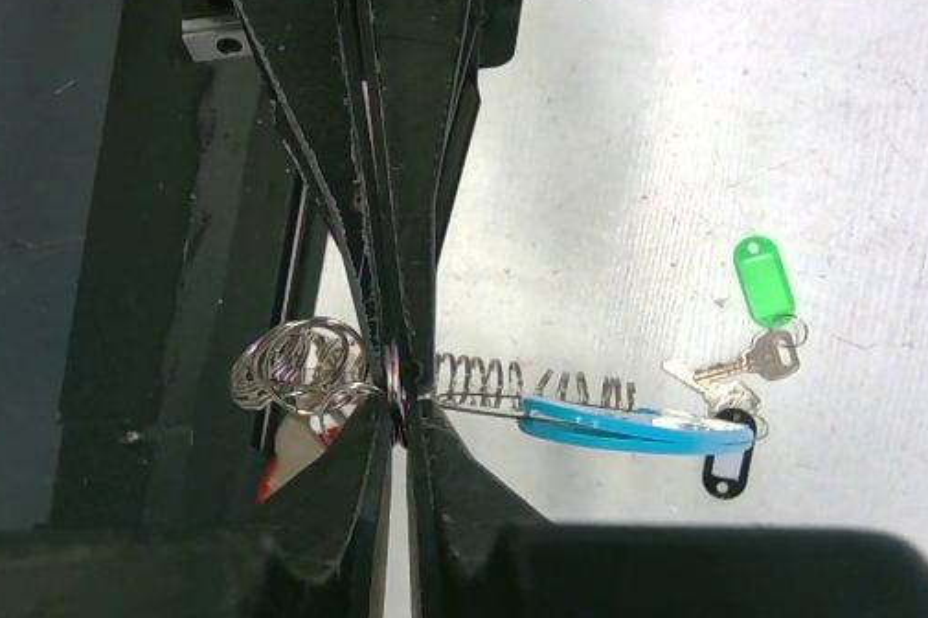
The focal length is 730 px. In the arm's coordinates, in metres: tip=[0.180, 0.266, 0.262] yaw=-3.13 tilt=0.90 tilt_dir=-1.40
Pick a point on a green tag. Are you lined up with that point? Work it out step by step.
Green tag: at (767, 289)
Going straight down, the gripper lands at: (494, 364)
Error right in the picture ≈ 0.143 m
Error up in the picture ≈ 0.041 m
Picture right, in the arm's axes = (cos(yaw), sin(yaw)) = (cos(-3.13), sin(-3.13)) = (-1.000, -0.012)
Picture up, in the arm's axes = (-sin(yaw), cos(yaw)) = (0.012, -1.000)
Move = error right × picture right + error up × picture up = 0.143 × (-1.000, -0.012) + 0.041 × (0.012, -1.000) = (-0.143, -0.043) m
New position = tip + move = (0.180, 0.266) + (-0.143, -0.043) = (0.037, 0.223) m
Length of the move = √((-0.143)² + (-0.043)²) = 0.149 m
Lined up (within 0.02 m)? 0.149 ≥ 0.02, so no
